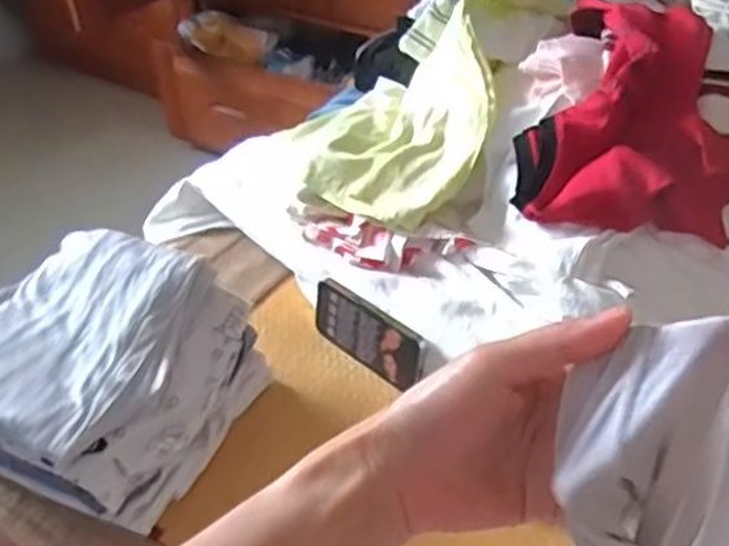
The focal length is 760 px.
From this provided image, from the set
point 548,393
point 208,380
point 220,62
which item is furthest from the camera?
point 220,62

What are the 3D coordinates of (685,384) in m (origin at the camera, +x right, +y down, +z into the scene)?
(0.113, 0.039, 0.265)

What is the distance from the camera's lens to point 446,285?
78.3 cm

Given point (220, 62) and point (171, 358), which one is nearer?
point (171, 358)

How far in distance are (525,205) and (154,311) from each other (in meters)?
0.363

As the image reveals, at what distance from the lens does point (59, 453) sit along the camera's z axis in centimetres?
61.4

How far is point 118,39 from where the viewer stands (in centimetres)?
182.2

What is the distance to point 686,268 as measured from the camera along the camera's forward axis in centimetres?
72.1

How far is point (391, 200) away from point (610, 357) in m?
0.531

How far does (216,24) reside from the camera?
1.812 metres

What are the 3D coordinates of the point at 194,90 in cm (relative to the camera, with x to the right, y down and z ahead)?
(-40.4, -43.3, 181.2)

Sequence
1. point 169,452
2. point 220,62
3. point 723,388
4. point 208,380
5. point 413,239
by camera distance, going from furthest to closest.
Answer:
point 220,62, point 413,239, point 208,380, point 169,452, point 723,388

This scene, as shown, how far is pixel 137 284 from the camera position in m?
0.714

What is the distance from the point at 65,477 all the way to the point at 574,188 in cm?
51.3

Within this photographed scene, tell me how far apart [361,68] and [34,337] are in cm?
64.0

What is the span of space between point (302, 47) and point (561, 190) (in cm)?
111.2

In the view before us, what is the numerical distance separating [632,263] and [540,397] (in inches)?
17.54

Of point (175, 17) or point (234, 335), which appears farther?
point (175, 17)

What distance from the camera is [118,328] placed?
2.272 feet

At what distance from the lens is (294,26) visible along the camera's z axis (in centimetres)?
171.9

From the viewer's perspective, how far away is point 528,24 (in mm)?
906

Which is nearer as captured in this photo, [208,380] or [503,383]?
[503,383]

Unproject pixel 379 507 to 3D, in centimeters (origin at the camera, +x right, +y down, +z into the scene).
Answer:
(0.6, 9.1, 29.8)
